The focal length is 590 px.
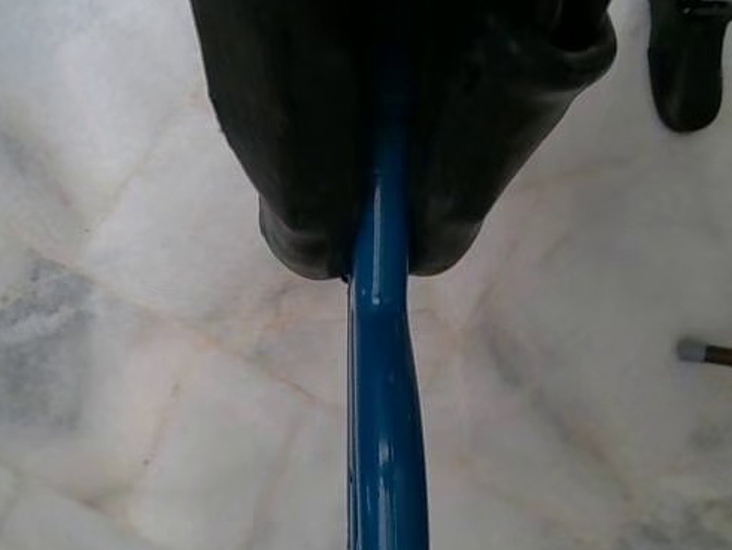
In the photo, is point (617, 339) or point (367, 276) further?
point (617, 339)

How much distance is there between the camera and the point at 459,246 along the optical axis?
8.6 centimetres

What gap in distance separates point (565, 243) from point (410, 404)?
0.618m

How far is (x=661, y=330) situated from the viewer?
66.1 cm

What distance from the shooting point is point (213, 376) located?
657 millimetres

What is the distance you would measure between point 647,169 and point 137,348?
1.933 feet

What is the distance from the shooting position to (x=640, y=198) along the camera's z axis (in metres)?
0.653

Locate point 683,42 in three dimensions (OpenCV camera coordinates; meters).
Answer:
(0.319, -0.233, 0.623)

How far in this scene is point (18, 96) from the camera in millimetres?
625

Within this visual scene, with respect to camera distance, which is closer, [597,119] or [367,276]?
[367,276]

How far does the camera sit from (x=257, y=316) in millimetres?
651

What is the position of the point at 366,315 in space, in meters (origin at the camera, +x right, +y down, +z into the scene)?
(0.000, 0.005, 0.077)

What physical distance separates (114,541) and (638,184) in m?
0.723

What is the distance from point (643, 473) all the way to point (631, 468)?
1.5cm

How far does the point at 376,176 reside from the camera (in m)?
0.071

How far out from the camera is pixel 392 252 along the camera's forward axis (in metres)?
0.076

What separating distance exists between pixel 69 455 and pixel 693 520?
2.400ft

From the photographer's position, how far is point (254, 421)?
2.169ft

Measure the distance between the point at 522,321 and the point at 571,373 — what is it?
0.268ft

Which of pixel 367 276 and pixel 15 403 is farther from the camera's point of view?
pixel 15 403

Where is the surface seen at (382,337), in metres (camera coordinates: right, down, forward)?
(0.002, 0.008, 0.075)
